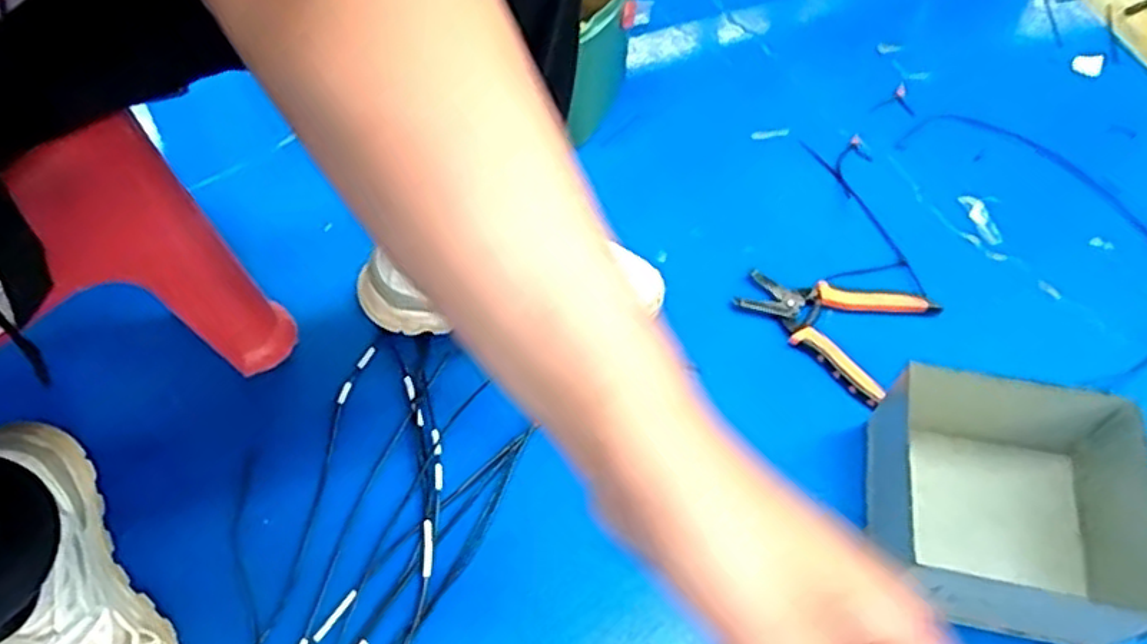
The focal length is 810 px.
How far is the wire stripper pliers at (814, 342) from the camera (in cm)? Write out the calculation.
Opposite edges: (732, 300), (885, 397)
Actual size across the line of sight ~ 15.8 cm
Apparent size = sqrt((885 - 732)**2 + (397 - 300)**2) = 181 px
Depth = focal length * actual size / apparent size = 810 * 15.8 / 181 = 70.7 cm
